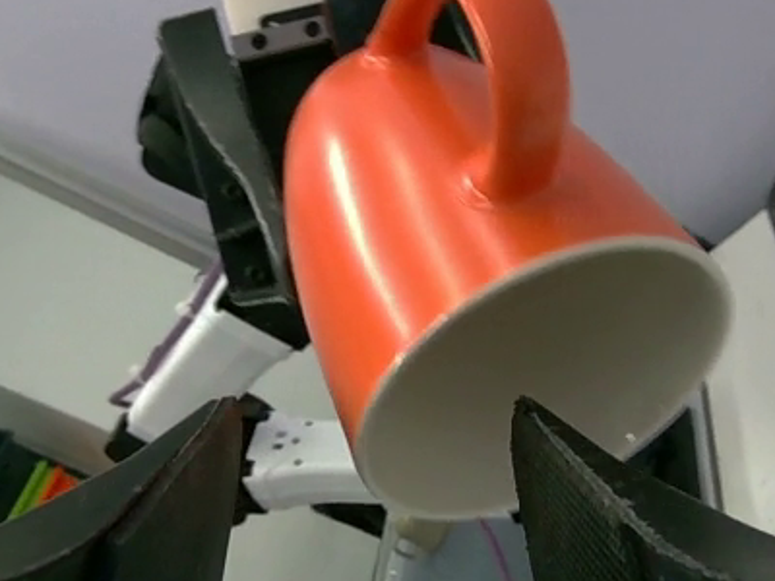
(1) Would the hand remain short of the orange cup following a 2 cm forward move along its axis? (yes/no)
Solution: No
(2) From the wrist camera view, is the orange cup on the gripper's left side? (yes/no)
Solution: No
